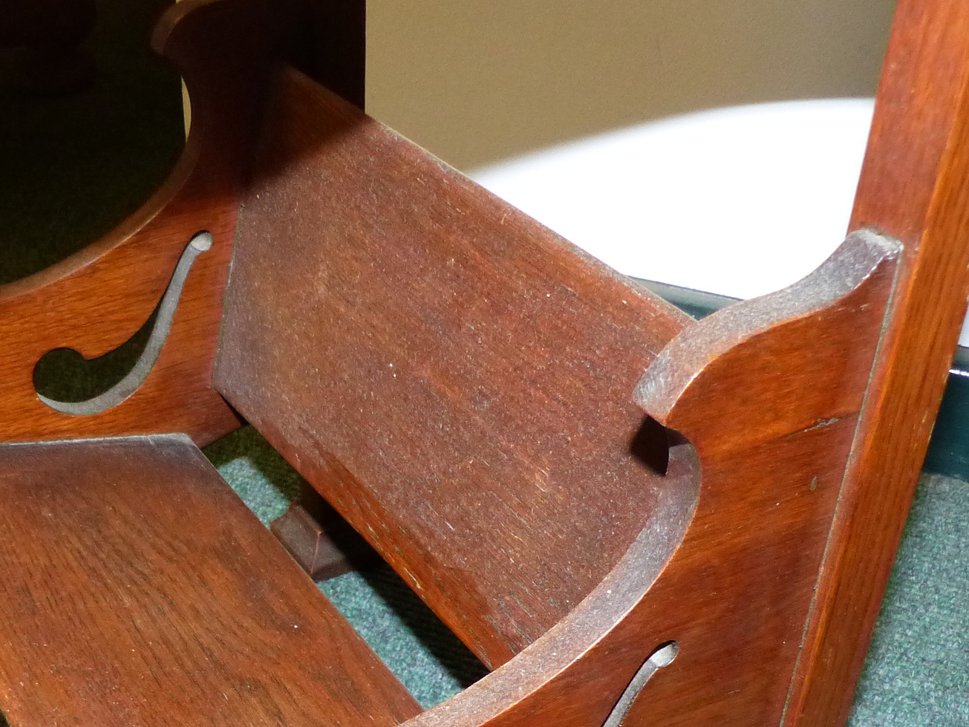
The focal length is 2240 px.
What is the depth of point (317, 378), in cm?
91.6
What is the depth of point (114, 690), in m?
0.855
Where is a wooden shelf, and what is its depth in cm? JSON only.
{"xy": [151, 614], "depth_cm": 89.2}
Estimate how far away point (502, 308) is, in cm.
81.1
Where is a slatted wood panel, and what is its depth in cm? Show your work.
Location: (441, 367)
Opposite edges: (275, 82), (583, 589)
Apparent size = sqrt((583 - 275)^2 + (589 - 82)^2) = 593 px
True size ≈ 22.4 cm
Distance from the camera = focal length * true size / apparent size = 2240 * 22.4 / 593 = 84.6 cm
